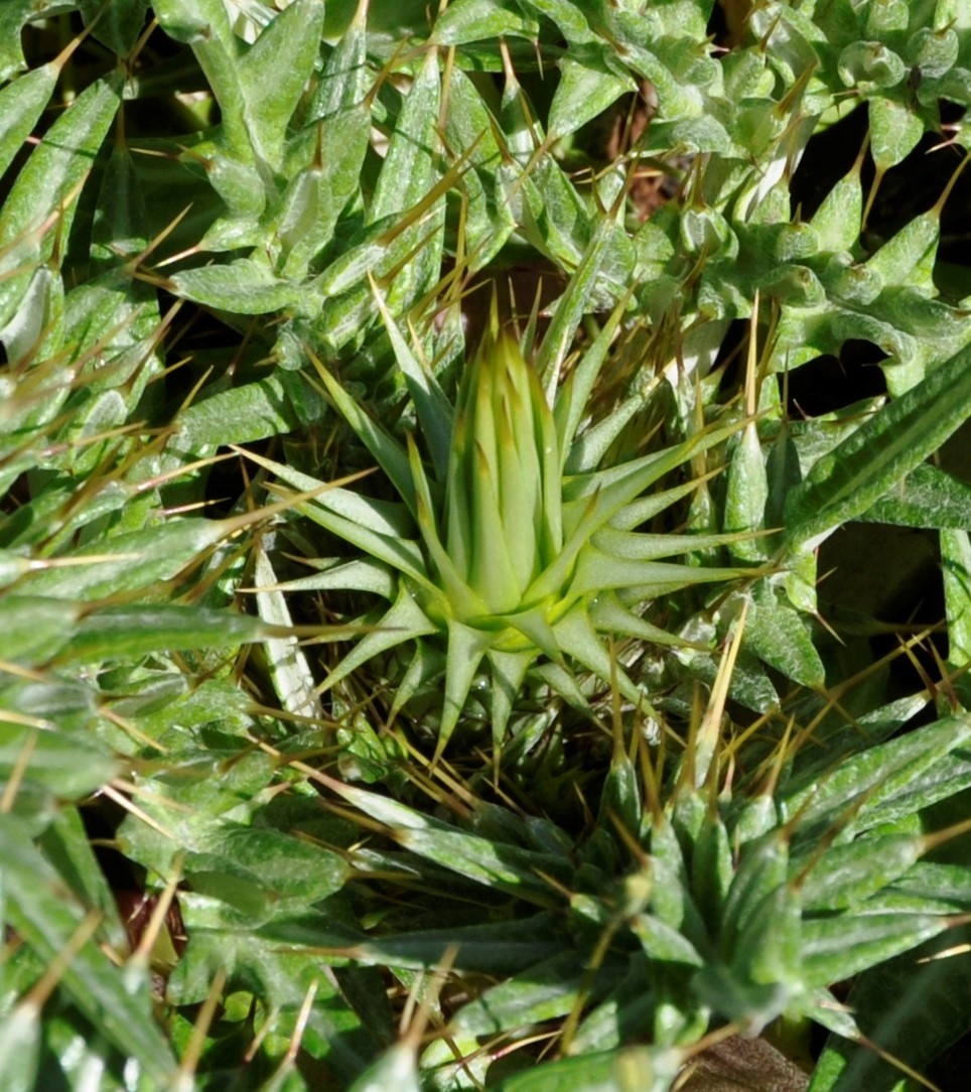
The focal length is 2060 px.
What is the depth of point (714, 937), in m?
0.263
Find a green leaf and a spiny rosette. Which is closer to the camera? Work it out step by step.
Green leaf: at (156, 632), depth: about 25.2 cm
Spiny rosette: at (506, 538), depth: about 28.1 cm
Comparison: 25.2 < 28.1
Answer: green leaf
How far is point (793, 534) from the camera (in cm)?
30.5
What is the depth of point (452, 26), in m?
0.315
